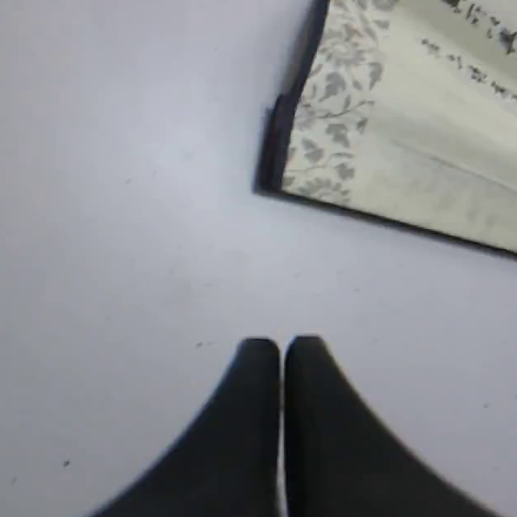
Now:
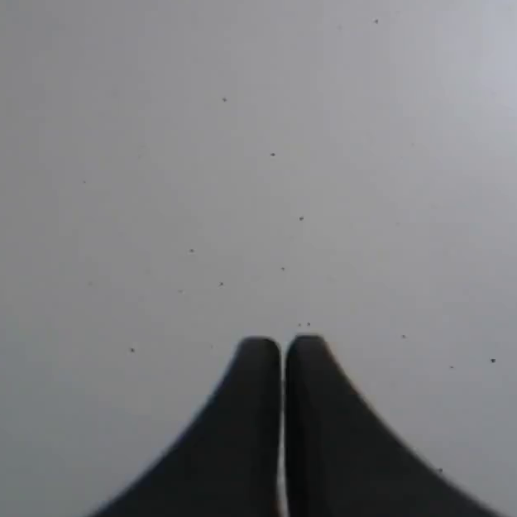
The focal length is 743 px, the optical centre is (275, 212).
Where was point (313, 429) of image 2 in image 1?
on the gripper
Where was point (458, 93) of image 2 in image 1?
[15, 155]
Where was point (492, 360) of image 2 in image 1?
[65, 461]
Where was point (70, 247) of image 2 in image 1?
out of view
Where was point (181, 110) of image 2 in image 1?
out of view
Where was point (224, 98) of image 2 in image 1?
out of view
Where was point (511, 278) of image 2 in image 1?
[85, 360]
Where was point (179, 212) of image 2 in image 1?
out of view
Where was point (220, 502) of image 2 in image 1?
on the gripper
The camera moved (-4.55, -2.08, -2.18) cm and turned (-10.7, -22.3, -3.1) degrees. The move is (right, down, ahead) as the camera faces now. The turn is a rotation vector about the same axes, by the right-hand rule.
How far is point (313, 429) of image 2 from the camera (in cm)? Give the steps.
Match in image 1: it moves with the camera, so can't triangulate
Depth ≈ 8.7 cm
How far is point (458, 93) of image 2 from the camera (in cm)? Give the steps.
Match in image 1: (15, 155)
Lens distortion: small
With the camera's turn undone = (15, 155) rotated by (10.7, 22.3, 3.1) degrees = (319, 11)
Shift in x = 319 - 458 = -139 px
Pixels from centre = 319 - 275 = 44 px
Depth = (focal length · move right - pixels from centre · move ahead) / shift = (743 · (-4.55) - 44 · (-2.18)) / (-139) = (-3380.65 - (-95.92)) / (-139) = -3284.73 / (-139) = 23.6 cm
